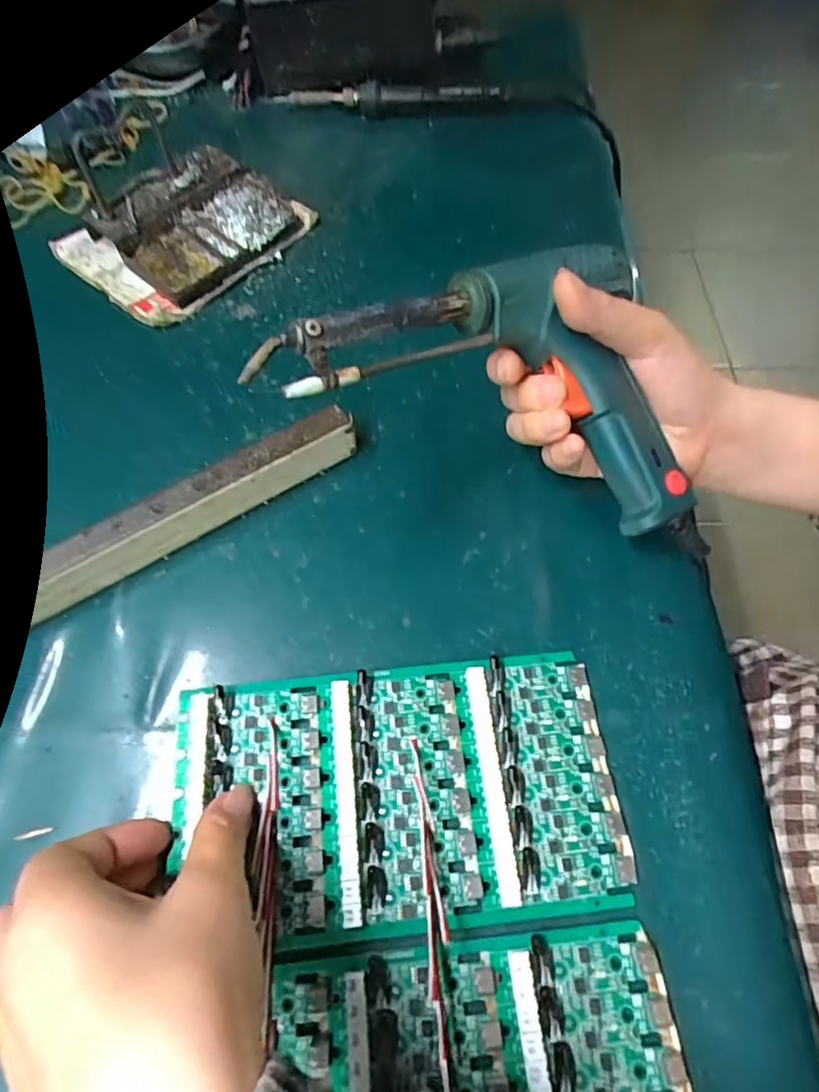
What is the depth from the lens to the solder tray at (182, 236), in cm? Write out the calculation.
Edges: (49, 246), (317, 214)
Physical span parallel to the image plane ≈ 18.9 cm
Apparent span = √((317 − 49)² + (246 − 214)²) = 270 px
Focal length ≈ 590 px
Distance from the camera = focal length × physical span ÷ apparent span = 590 × 18.9 ÷ 270 = 41.3 cm
